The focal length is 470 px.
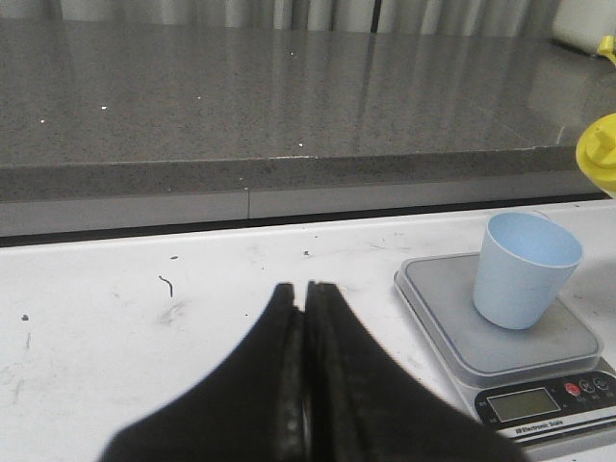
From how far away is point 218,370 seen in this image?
7.9 centimetres

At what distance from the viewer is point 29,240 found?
0.521 metres

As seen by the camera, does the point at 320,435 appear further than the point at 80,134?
No

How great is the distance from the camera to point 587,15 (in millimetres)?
1067

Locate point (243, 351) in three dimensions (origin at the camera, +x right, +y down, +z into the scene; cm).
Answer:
(-1.2, 2.6, 8.7)

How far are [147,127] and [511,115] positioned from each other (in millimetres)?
522

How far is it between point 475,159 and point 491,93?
25.3 centimetres

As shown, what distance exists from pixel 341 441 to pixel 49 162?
0.498m

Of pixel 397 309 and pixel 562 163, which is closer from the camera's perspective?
pixel 397 309

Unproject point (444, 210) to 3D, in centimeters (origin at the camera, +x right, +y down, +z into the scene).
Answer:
(18.7, 0.1, 65.2)

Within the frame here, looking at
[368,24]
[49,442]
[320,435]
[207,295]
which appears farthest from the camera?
[368,24]

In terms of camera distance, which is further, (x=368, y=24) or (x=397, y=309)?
(x=368, y=24)

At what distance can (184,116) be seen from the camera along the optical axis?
0.606 m

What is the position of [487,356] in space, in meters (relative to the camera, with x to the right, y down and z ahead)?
(0.147, 0.121, 0.391)

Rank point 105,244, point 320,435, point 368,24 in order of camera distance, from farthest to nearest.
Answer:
point 368,24
point 105,244
point 320,435

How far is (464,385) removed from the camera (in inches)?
15.15

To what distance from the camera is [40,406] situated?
359 millimetres

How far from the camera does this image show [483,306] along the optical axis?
1.375 ft

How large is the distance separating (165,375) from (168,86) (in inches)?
17.71

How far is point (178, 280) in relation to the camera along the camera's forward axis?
1.605ft

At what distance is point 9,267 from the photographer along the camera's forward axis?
0.484 metres

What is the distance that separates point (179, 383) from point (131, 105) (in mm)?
386

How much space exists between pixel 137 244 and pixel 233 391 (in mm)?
496
